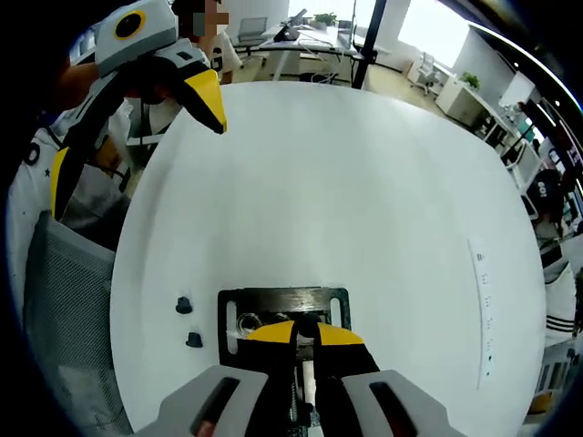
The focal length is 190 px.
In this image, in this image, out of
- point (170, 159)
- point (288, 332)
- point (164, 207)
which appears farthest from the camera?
point (170, 159)

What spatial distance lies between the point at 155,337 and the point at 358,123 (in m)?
0.487

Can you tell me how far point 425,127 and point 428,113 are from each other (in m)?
0.140

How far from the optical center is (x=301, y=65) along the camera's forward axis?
173.7 cm

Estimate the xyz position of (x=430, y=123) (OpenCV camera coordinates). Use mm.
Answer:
(384, -317, 411)

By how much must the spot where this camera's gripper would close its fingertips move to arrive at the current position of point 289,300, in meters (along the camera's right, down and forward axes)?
(-0.013, -0.004, 0.026)

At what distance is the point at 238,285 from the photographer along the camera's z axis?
0.638 feet

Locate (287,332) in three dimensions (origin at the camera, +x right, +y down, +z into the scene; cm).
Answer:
(-0.7, 5.2, 8.8)

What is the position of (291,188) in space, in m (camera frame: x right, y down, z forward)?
(-0.013, -0.055, 0.252)

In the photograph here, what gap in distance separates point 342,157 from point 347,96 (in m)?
0.250

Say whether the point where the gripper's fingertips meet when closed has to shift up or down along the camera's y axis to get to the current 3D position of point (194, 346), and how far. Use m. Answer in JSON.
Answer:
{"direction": "down", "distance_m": 0.058}

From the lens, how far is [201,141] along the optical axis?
281 mm

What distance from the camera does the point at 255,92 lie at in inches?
14.40

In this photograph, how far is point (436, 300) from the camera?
20.5 cm

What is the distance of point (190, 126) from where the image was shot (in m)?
0.299

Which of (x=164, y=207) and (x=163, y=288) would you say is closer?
(x=163, y=288)

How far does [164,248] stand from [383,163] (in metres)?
0.354

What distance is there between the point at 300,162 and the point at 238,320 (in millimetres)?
225

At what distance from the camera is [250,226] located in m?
0.224

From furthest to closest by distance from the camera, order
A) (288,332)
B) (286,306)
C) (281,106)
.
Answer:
(281,106) > (286,306) > (288,332)

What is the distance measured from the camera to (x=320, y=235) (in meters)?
0.228

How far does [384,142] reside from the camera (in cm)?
32.3

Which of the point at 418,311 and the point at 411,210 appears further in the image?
the point at 411,210

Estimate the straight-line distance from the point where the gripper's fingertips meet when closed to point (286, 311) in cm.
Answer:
2.6

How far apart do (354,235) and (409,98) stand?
3290 mm

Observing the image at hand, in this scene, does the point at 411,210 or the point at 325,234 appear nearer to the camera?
the point at 325,234

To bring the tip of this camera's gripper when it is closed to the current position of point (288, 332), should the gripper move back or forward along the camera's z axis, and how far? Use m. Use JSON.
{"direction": "back", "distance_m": 0.037}
